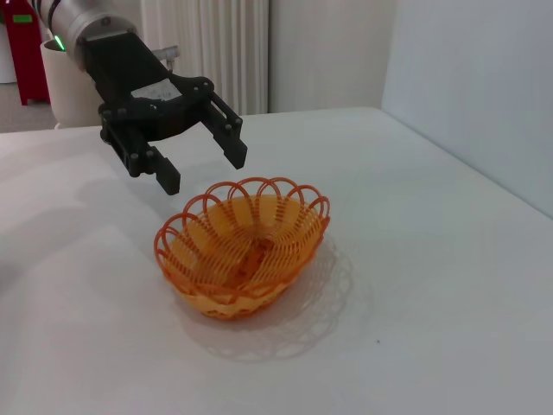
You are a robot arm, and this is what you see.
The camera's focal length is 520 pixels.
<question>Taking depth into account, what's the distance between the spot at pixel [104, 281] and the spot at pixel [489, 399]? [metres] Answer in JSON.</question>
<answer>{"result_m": 0.287}</answer>
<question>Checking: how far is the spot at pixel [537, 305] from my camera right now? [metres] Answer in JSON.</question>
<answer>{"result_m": 0.403}</answer>
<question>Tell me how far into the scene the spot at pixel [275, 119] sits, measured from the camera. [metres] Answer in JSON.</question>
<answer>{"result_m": 0.775}</answer>
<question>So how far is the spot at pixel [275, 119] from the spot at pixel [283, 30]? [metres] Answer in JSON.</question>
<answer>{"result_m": 0.838}</answer>
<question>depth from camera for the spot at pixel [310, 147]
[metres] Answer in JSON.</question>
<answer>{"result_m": 0.679}</answer>
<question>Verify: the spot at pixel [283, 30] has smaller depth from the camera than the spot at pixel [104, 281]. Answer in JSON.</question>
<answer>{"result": false}</answer>
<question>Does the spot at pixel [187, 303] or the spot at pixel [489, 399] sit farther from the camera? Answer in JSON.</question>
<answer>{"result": "spot at pixel [187, 303]"}</answer>
